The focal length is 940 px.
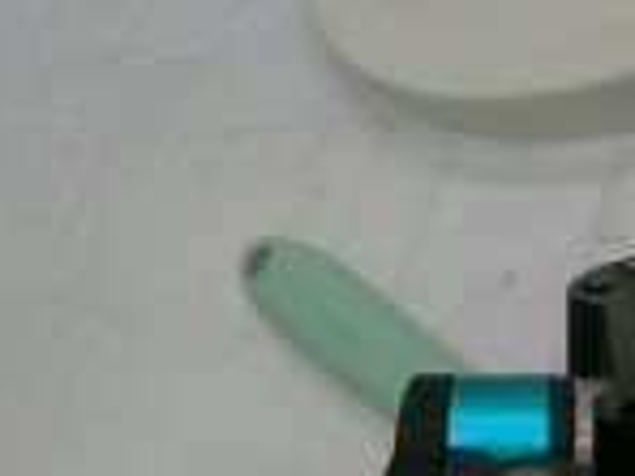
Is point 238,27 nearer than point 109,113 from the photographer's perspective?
Yes

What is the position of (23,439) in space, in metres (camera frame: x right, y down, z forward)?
(-0.068, 0.049, 0.242)

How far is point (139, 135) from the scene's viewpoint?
0.275 meters

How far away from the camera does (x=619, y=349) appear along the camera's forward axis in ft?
0.264

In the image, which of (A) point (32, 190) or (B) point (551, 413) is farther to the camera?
(A) point (32, 190)

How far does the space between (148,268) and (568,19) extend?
12.6 centimetres

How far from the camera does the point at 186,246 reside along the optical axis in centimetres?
22.8

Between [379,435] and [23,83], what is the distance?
25.3cm

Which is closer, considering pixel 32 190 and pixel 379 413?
pixel 379 413

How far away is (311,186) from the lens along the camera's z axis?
20.2 cm

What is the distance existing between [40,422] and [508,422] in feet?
0.592

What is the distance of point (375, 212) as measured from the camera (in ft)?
0.596

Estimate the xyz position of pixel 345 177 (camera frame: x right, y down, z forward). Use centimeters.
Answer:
(0.6, -1.2, 19.4)

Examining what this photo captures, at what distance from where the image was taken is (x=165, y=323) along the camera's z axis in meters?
0.219

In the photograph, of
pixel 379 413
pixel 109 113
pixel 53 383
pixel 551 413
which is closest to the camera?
pixel 551 413

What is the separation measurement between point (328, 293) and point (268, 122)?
0.217ft

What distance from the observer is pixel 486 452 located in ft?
0.261

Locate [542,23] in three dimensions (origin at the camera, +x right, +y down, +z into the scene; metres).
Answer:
(0.037, -0.035, 0.152)

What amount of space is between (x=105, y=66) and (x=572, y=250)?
20.9cm

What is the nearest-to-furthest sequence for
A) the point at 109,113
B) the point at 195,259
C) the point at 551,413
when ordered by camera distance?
the point at 551,413 < the point at 195,259 < the point at 109,113

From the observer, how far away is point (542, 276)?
0.468ft

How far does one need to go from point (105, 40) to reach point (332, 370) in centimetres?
19.3

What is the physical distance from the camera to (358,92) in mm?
205
